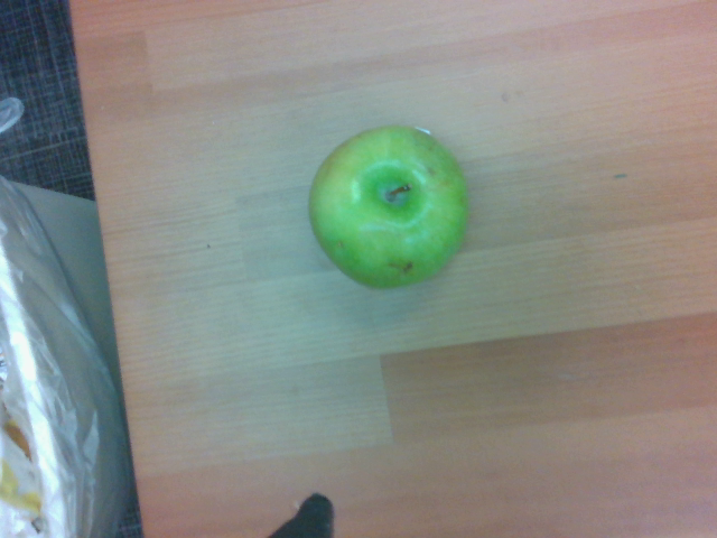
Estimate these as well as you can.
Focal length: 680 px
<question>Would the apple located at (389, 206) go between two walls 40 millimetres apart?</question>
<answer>No</answer>
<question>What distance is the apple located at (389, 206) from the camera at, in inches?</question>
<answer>About 10.5 inches</answer>
